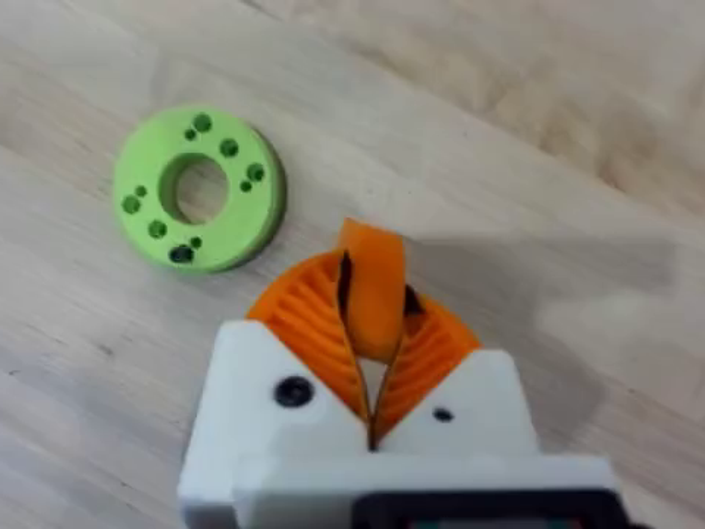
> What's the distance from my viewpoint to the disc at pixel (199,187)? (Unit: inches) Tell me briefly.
11.9 inches, roughly.
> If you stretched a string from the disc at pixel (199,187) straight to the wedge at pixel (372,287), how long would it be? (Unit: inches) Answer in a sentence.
That's roughly 6.3 inches.
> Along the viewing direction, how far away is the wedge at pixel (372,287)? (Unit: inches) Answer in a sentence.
That's 7.1 inches.
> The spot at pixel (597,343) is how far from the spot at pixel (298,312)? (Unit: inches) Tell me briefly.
Straight line: 7.8 inches.
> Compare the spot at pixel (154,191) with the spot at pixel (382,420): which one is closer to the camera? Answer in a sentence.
The spot at pixel (382,420) is the nearer one.
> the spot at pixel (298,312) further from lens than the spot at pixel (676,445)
nope
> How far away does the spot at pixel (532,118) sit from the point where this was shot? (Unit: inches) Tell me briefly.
Close to 11.4 inches.
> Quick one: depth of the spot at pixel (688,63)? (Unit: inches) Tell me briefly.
Depth: 11.2 inches.
